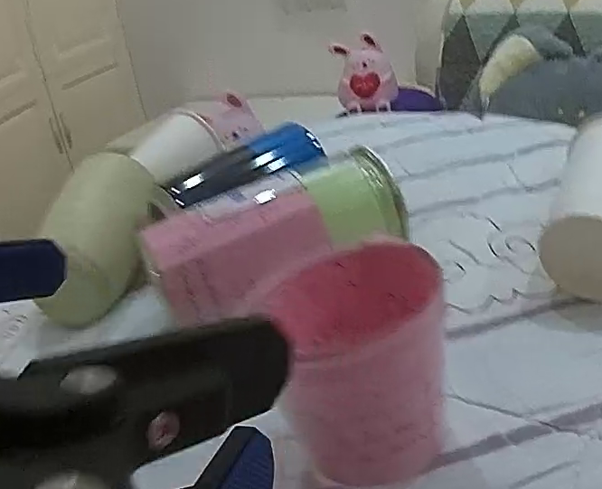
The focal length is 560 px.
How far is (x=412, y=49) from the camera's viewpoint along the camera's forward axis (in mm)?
1347

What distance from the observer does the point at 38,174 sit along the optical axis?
1.89m

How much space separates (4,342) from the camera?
0.33 m

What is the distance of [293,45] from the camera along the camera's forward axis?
5.215ft

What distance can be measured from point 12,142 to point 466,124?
1.79m

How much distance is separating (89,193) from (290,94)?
1.42 metres

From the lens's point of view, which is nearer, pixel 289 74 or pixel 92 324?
pixel 92 324

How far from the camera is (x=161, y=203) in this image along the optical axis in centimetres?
32.5

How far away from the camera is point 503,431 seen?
0.611 ft

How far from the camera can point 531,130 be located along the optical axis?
0.43m

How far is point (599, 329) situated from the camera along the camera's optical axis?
21.9cm

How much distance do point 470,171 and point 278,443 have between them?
0.26m

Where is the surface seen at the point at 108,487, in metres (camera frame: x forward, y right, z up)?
(0.053, -0.022, -0.024)

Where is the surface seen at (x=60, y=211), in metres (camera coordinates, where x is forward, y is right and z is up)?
(0.339, -0.159, 0.024)

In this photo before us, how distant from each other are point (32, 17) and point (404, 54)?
135.7 centimetres

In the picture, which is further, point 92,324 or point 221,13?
point 221,13

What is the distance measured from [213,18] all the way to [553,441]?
5.929ft

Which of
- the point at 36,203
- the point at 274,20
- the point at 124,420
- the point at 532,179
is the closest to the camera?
the point at 124,420

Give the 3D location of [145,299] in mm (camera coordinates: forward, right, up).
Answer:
(334, -97, -32)

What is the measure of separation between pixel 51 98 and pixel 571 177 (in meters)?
2.02

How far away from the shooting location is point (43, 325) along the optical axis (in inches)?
13.16

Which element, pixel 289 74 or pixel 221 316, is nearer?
pixel 221 316

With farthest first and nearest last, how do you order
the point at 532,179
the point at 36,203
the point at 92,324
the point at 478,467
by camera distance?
the point at 36,203 > the point at 532,179 > the point at 92,324 > the point at 478,467
